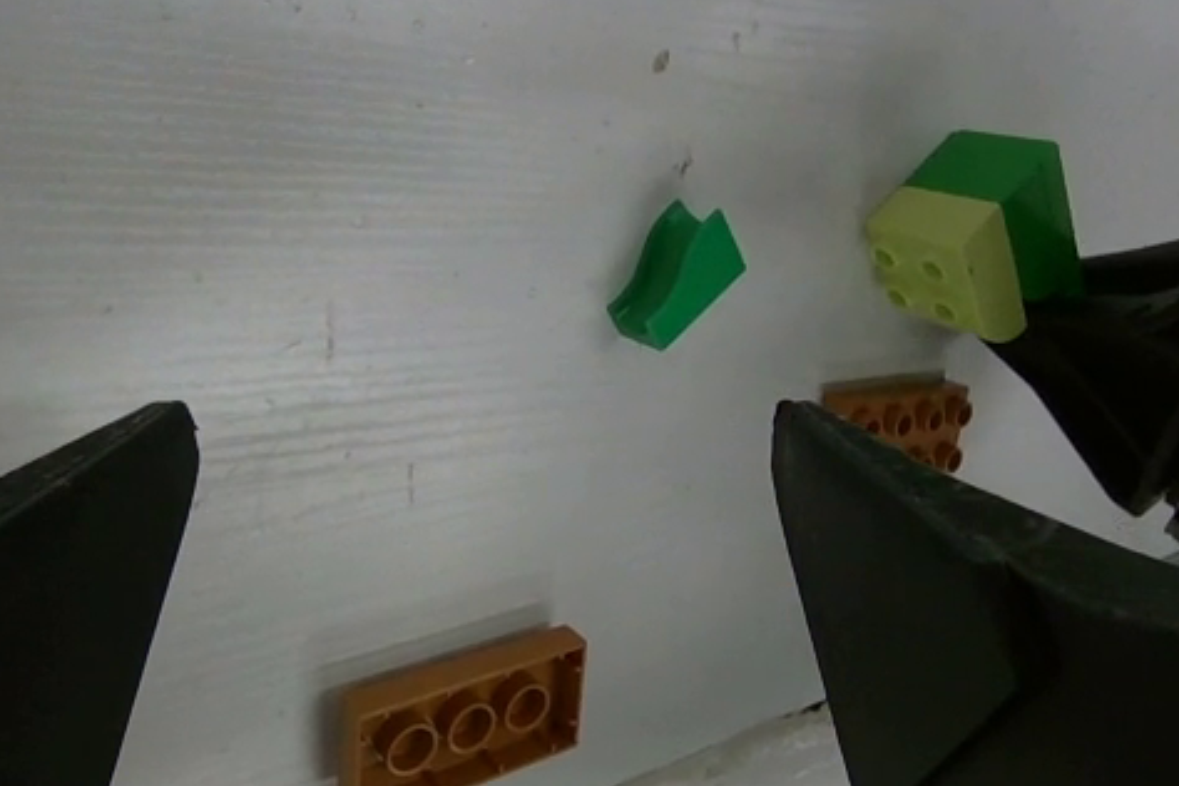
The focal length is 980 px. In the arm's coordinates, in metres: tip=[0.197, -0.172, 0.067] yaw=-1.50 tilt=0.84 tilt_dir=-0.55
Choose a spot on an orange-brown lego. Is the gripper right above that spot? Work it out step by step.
Orange-brown lego: pixel (439, 727)
Spot straight below the gripper: (325, 338)
Error right in the image ≈ 0.021 m
Error up in the image ≈ -0.098 m
Image right, in the arm's axes = (cos(yaw), sin(yaw)) = (cos(-1.50), sin(-1.50)) = (0.071, -0.997)
Image up, in the arm's axes = (-sin(yaw), cos(yaw)) = (0.997, 0.071)
Move = error right × image right + error up × image up = 0.021 × (0.071, -0.997) + (-0.098) × (0.997, 0.071) = (-0.096, -0.028) m
Goal = tip + move = (0.197, -0.172) + (-0.096, -0.028) = (0.101, -0.200) m
Length of the move = √((-0.096)² + (-0.028)²) = 0.100 m
Lined up (within 0.02 m)? 0.100 ≥ 0.02, so no
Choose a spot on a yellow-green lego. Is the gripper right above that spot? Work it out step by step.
Yellow-green lego: pixel (941, 247)
Spot straight below the gripper: (325, 338)
Error right in the image ≈ 0.170 m
Error up in the image ≈ 0.005 m
Image right, in the arm's axes = (cos(yaw), sin(yaw)) = (cos(-1.50), sin(-1.50)) = (0.071, -0.997)
Image up, in the arm's axes = (-sin(yaw), cos(yaw)) = (0.997, 0.071)
Move = error right × image right + error up × image up = 0.170 × (0.071, -0.997) + 0.005 × (0.997, 0.071) = (0.017, -0.169) m
Goal = tip + move = (0.197, -0.172) + (0.017, -0.169) = (0.214, -0.341) m
Length of the move = √(0.017² + (-0.169)²) = 0.170 m
Lined up (within 0.02 m)? 0.170 ≥ 0.02, so no
